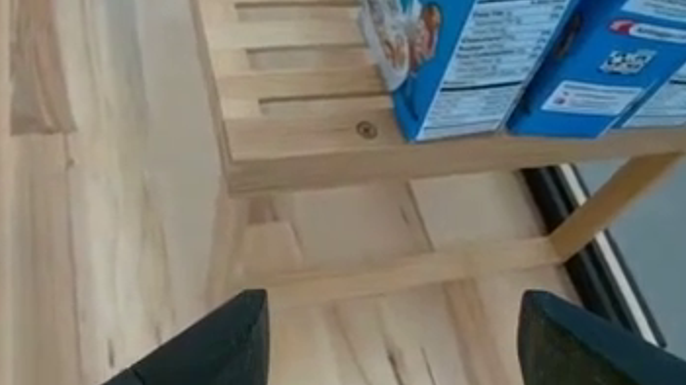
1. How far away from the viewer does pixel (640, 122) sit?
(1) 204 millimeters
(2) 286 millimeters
2
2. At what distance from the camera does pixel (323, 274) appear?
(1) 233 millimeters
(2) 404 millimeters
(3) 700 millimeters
2
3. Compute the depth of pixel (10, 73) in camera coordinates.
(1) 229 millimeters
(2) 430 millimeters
2
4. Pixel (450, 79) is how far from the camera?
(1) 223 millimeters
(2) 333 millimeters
1
